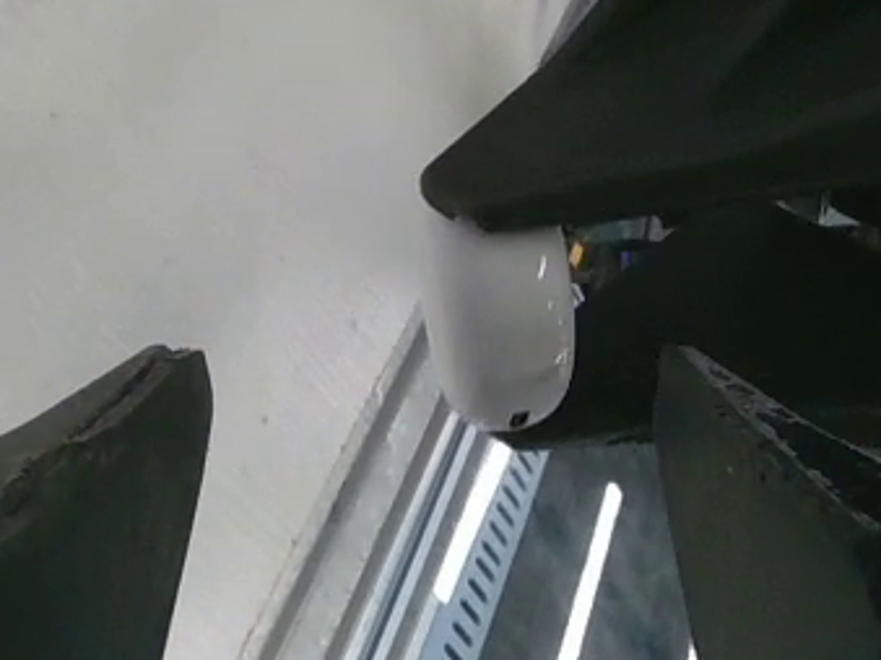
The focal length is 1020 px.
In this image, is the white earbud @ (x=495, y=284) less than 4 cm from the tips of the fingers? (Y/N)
Y
